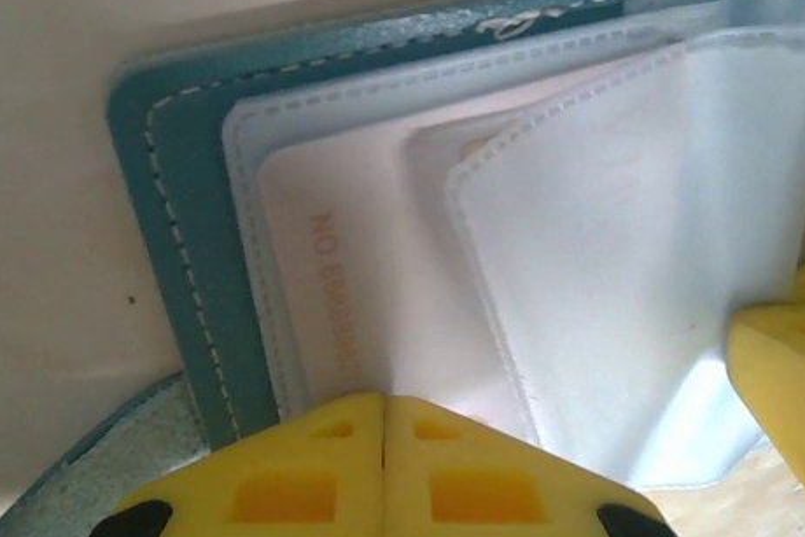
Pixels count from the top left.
For a straight-on approach to the pale credit card at (338,261), shift the end effector 0.005 m left and 0.028 m up.
